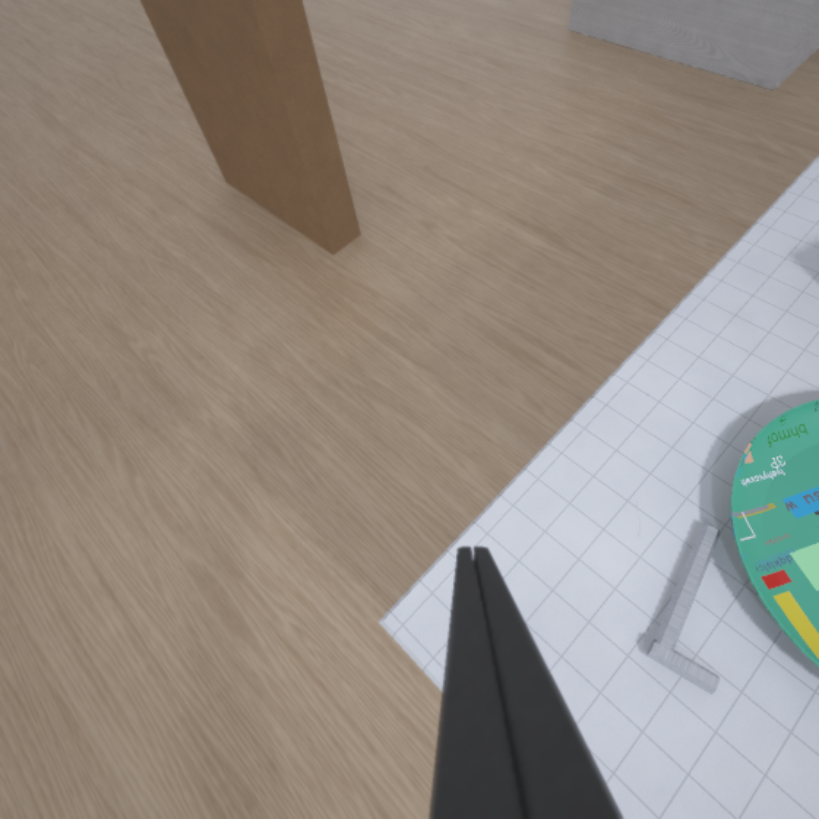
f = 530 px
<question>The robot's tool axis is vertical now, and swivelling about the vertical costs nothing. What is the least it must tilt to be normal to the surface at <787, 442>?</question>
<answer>Approximately 25°</answer>
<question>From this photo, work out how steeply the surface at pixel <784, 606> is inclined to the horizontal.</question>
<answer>Approximately 24°</answer>
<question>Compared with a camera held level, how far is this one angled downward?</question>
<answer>Approximately 58°</answer>
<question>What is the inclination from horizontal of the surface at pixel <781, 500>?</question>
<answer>Approximately 0°</answer>
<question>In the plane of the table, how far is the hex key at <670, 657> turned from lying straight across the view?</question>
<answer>Approximately 56°</answer>
